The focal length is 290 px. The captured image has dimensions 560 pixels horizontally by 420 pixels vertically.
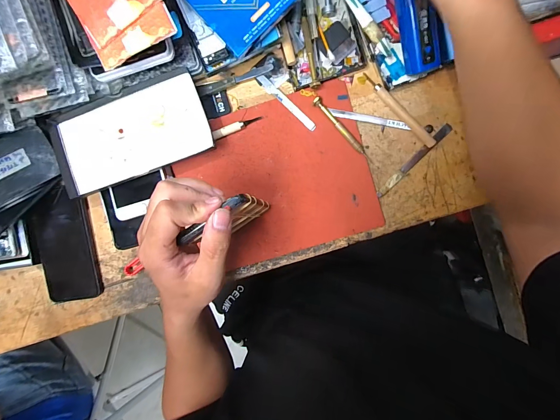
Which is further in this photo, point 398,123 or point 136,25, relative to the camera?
point 398,123

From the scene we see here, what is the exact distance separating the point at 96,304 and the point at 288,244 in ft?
0.946

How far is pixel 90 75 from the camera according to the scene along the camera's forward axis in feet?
1.130

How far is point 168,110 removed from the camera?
1.234 ft

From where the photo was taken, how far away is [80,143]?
37.6 centimetres

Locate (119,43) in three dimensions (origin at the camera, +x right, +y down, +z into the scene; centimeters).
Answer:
(-16.2, -16.8, 29.2)

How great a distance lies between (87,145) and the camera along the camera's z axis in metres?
0.376

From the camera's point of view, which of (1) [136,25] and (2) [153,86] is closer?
(1) [136,25]

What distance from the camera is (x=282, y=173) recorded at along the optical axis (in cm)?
39.0

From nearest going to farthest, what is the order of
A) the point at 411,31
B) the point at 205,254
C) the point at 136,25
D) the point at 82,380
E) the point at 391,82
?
the point at 205,254 → the point at 136,25 → the point at 411,31 → the point at 391,82 → the point at 82,380

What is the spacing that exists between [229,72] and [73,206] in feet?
0.936

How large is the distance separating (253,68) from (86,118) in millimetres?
229

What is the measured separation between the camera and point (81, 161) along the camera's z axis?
37.3cm

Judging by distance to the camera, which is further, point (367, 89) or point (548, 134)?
point (367, 89)

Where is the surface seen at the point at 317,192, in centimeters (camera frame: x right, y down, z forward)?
(5.1, -2.3, 39.0)

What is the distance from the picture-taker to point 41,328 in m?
0.415

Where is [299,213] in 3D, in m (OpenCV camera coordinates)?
(0.026, 0.005, 0.394)

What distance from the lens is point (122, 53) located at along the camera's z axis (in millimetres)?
295

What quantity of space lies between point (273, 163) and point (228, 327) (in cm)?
37.0

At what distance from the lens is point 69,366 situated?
645mm

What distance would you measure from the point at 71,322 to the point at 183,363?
20.8cm

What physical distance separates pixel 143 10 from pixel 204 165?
6.99 inches

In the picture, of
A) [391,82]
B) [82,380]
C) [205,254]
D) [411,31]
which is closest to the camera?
[205,254]
